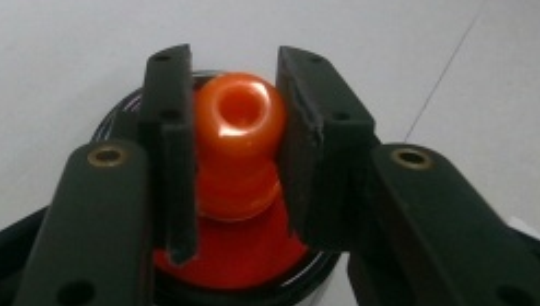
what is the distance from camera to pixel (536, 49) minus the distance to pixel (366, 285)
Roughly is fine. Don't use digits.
Four inches.
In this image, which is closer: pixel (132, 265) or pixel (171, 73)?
Pixel (132, 265).
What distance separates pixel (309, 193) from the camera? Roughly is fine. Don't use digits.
Three inches.
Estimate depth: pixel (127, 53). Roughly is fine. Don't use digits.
Six inches.
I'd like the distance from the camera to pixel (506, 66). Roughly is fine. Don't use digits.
Seven inches.
